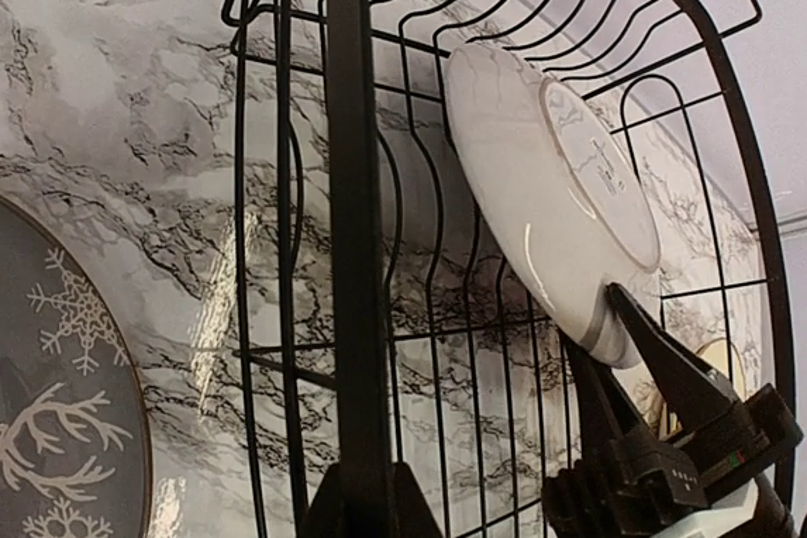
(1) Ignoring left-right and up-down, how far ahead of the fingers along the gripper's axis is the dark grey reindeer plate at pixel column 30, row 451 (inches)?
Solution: ~1.4 inches
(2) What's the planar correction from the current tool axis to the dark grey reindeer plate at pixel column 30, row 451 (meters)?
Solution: left by 0.138 meters / down by 0.054 meters
